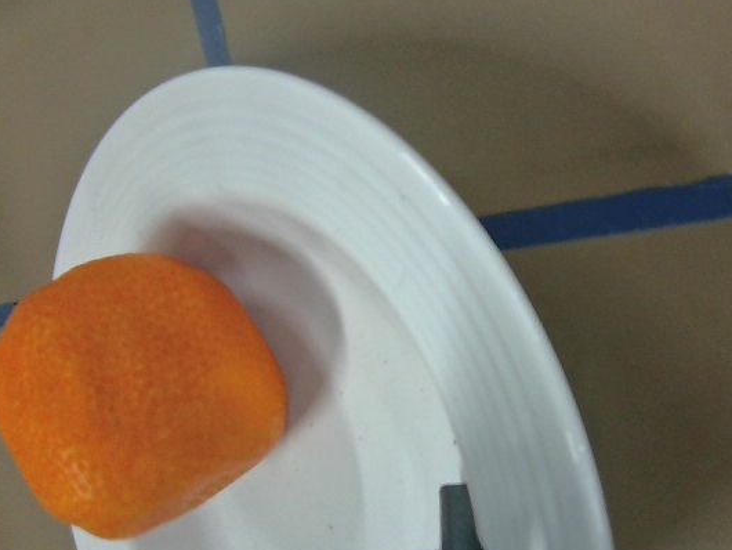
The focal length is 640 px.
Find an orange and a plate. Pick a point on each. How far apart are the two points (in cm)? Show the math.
Orange: pixel (140, 387), depth ≈ 14.8 cm
Plate: pixel (242, 170), depth ≈ 14.9 cm
Offset across the image ≈ 5.5 cm
Depth offset = 14.9 - 14.8 = 0.1 cm
Straight-line distance = √(offset across the image² + depth offset²) = √(5.5² + 0.1²) = 5.5 cm
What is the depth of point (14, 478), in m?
0.30
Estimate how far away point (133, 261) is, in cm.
17.0
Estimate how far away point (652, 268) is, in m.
0.16
